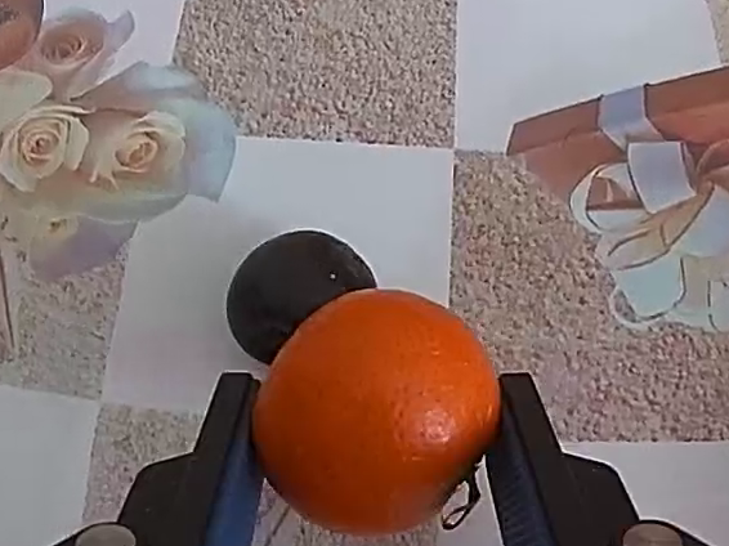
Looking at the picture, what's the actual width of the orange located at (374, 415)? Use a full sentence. Width-wise, the orange located at (374, 415) comes in at 3.1 centimetres.
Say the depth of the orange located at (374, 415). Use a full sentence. The picture puts the orange located at (374, 415) at a depth of 9.9 centimetres.
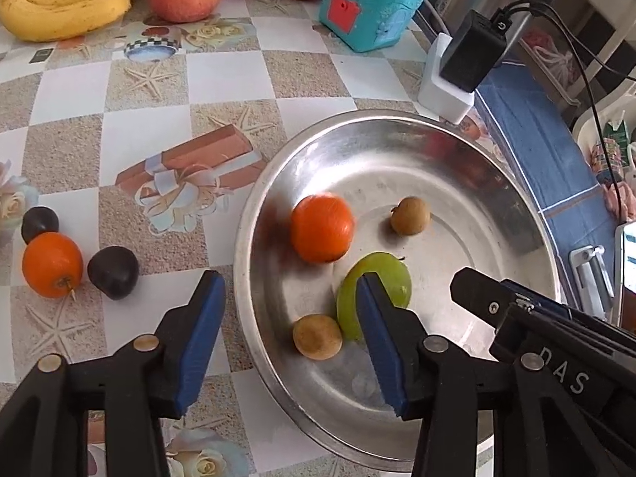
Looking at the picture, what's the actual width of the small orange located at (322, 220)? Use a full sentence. Width-wise, the small orange located at (322, 220) comes in at 3.5 centimetres.
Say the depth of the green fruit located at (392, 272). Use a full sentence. The picture puts the green fruit located at (392, 272) at a depth of 16.9 centimetres.
